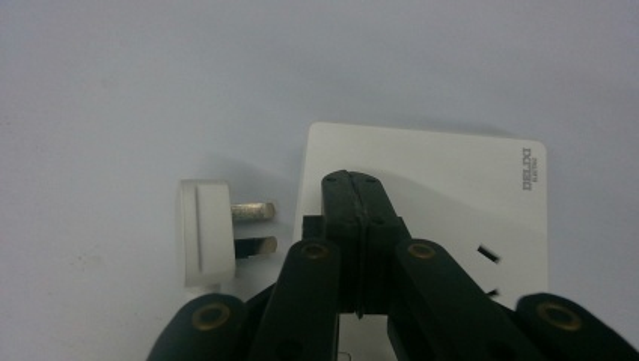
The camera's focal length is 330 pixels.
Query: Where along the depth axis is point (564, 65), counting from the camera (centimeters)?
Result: 14.2cm
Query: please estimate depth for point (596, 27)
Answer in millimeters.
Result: 144mm
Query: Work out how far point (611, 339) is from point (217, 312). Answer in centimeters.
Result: 6.4cm
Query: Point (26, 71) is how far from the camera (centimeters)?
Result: 15.6cm
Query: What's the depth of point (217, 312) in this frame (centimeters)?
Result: 5.8cm
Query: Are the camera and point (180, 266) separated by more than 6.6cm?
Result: yes
